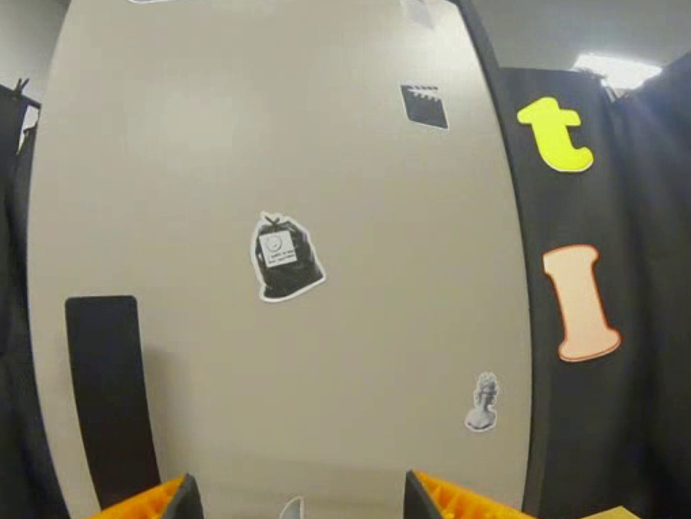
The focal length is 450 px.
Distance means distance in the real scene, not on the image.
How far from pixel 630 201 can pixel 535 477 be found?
967 millimetres

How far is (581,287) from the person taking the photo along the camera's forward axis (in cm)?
92.3

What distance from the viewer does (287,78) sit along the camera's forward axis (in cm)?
25.9

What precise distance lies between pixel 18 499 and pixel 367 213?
87.1cm

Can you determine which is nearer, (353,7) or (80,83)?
(80,83)

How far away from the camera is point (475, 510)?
109 millimetres

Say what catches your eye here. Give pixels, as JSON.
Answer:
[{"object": "door", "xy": [270, 330]}]

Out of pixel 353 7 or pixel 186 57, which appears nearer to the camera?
pixel 186 57

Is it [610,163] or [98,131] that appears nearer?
[98,131]

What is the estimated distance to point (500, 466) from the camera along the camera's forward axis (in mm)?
305

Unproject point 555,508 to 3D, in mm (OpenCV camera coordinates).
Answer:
(516, 641, 777)

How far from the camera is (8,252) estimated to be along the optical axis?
711 millimetres

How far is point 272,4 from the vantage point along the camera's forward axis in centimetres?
26.4

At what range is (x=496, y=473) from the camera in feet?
0.99

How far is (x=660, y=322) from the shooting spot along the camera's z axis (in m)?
0.85

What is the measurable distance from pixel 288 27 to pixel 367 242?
0.18 meters

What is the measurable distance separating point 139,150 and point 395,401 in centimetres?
22.9

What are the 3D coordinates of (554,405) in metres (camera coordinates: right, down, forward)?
(0.479, 0.359, 0.849)
